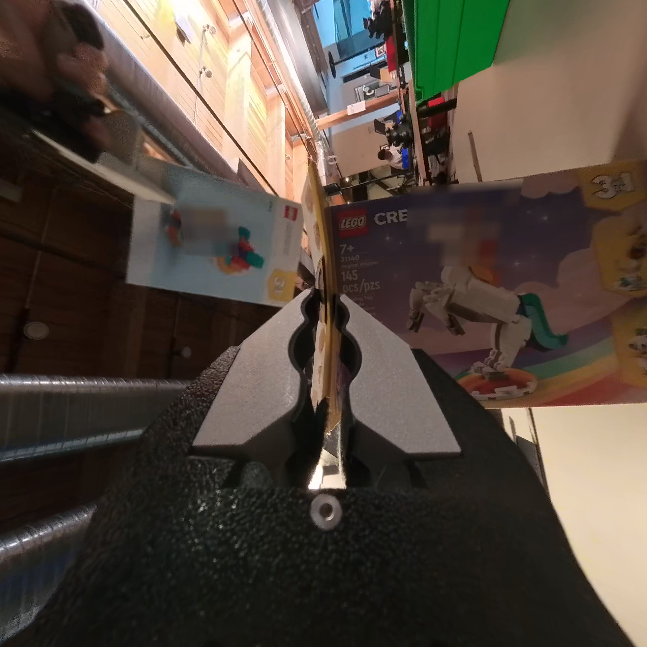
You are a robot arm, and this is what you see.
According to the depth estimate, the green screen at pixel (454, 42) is 33.2 centimeters from the camera.
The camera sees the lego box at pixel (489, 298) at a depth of 17.2 centimeters.
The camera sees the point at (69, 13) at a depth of 20.8 centimeters.
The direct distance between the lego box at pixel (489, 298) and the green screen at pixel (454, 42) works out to 36.8 centimeters.
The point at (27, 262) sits 194.7 centimeters from the camera.
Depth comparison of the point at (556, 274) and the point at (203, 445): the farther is the point at (556, 274).
